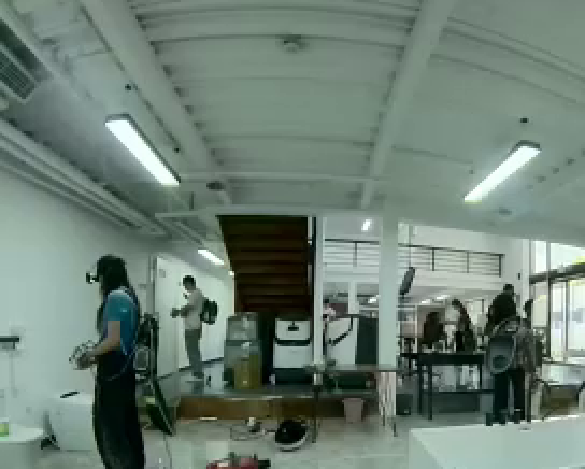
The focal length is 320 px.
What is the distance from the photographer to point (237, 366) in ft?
14.873

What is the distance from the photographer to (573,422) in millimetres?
1191

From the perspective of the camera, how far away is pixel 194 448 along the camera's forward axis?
2.771 metres

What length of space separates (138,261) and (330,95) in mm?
3688

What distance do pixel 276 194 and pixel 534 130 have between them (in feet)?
10.097

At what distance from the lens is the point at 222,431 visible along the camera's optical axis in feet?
10.702

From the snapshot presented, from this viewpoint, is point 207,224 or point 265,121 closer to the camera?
point 265,121

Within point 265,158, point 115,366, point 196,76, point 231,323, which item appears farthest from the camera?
point 231,323

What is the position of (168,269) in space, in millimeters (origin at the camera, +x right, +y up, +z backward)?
(-2090, -516, -5772)

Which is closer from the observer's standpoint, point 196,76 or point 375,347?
point 196,76

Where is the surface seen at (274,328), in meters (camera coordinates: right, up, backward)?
(-0.319, -1.390, -4.983)

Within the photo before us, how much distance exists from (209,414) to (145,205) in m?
2.771

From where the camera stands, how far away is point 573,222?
384.8 cm

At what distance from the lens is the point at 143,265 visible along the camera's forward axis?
5.078m

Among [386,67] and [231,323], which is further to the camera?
[231,323]

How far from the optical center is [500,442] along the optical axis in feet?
3.651

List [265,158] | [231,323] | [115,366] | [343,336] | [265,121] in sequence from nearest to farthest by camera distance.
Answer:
[115,366], [265,121], [265,158], [343,336], [231,323]

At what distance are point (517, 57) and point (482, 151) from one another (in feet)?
4.050

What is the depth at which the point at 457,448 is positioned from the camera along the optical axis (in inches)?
44.12

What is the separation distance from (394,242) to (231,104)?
253.9 cm

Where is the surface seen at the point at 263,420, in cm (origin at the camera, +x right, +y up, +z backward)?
(-47.3, -218.1, -362.7)

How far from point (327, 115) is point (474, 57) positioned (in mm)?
1242

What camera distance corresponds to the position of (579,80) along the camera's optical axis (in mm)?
1745
